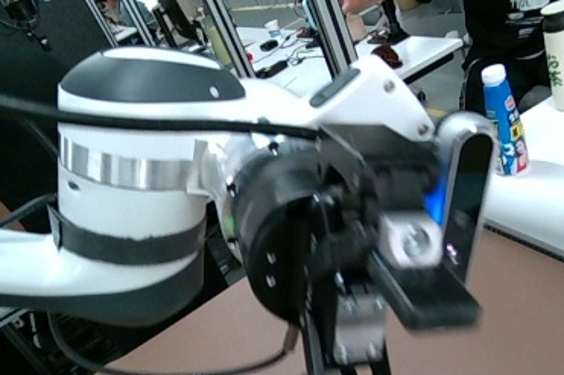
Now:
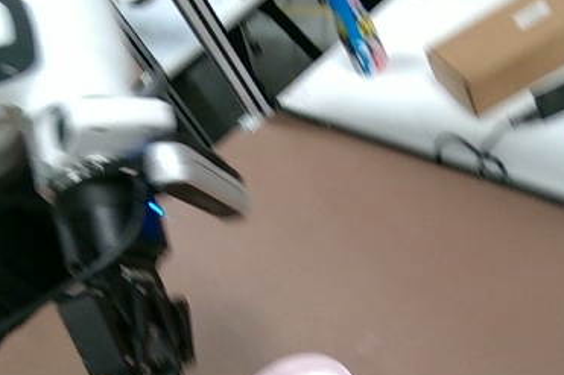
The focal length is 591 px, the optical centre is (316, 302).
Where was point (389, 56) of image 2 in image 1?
[531, 161]
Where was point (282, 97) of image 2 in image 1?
hidden
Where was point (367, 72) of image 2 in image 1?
[507, 172]
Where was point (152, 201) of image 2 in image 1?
moved
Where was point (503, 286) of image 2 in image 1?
out of view
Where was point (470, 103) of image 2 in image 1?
out of view
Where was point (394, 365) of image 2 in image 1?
out of view
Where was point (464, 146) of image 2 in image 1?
out of view
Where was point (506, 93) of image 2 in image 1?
out of view
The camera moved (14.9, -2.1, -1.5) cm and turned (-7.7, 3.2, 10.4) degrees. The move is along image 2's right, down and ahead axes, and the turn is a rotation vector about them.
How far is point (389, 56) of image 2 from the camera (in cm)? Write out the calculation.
In image 1: (531, 161)
Lens distortion: small
Corrected for the turn = (531, 161) rotated by (7.7, -3.2, -10.4) degrees = (467, 42)
Disparity in x = 467 - 389 = 78 px
Pixels from centre = 467 - 316 = 151 px
Depth = (focal length * move right - pixels from centre * move ahead) / disparity = (591 * 14.9 - 151 * (-1.5)) / 78 = (8805.9 - (-226.5)) / 78 = 9032.4 / 78 = 115.8 cm
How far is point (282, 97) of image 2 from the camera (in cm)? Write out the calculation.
In image 1: hidden, so can't triangulate
Depth by eye: about 124.5 cm
